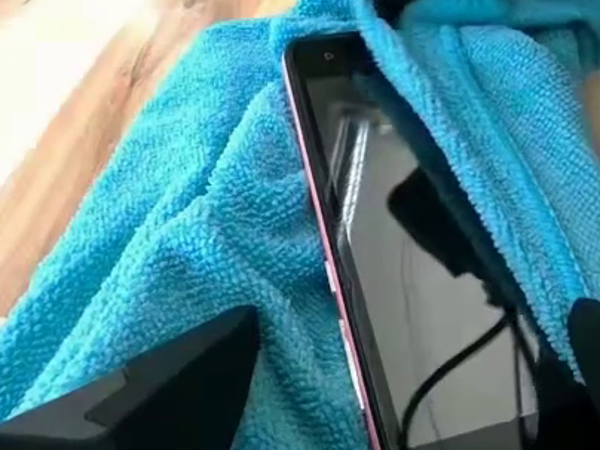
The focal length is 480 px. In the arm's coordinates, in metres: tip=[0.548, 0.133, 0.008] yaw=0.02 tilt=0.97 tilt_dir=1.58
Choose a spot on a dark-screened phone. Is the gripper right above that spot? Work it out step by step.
Dark-screened phone: pixel (443, 312)
Spot straight below the gripper: (416, 326)
Error right in the picture ≈ 0.006 m
Error up in the picture ≈ 0.001 m
Picture right, in the arm's axes = (cos(yaw), sin(yaw)) = (cos(0.02), sin(0.02)) = (1.000, 0.020)
Picture up, in the arm's axes = (-sin(yaw), cos(yaw)) = (-0.020, 1.000)
Move = error right * picture right + error up * picture up = 0.006 * (1.000, 0.020) + 0.001 * (-0.020, 1.000) = (0.006, 0.001) m
New position = tip + move = (0.548, 0.133) + (0.006, 0.001) = (0.554, 0.134) m
Length of the move = sqrt(0.006^2 + 0.001^2) = 0.006 m
Lined up (within 0.02 m)? 0.006 < 0.02, so yes
